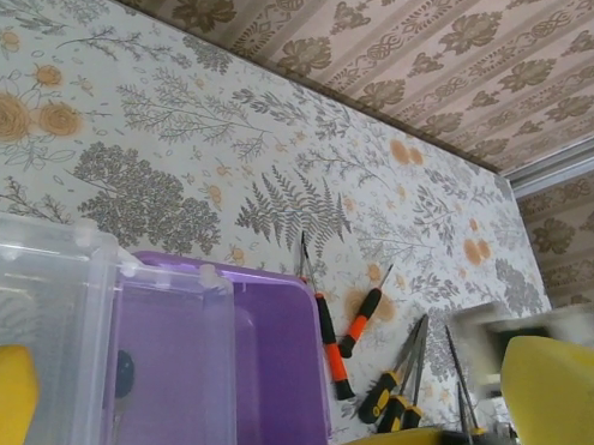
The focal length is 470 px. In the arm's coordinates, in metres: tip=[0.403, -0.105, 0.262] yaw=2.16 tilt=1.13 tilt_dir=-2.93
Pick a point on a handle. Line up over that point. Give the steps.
Handle: pixel (377, 400)
Going straight down, the gripper lands at: (4, 437)
Offset right in the image ~ 0.304 m
Offset up in the image ~ 0.039 m
Image right, in the arm's axes = (cos(yaw), sin(yaw)) = (cos(2.16), sin(2.16)) = (-0.556, 0.831)
Image up, in the arm's axes = (-sin(yaw), cos(yaw)) = (-0.831, -0.556)
Move = offset right * image right + offset up * image up = 0.304 * (-0.556, 0.831) + 0.039 * (-0.831, -0.556) = (-0.201, 0.231) m
Target = tip + move = (0.403, -0.105) + (-0.201, 0.231) = (0.202, 0.126) m
Length of the move = sqrt((-0.201)**2 + 0.231**2) = 0.306 m
Lined up before moving (within 0.02 m)? 0.306 >= 0.02, so no
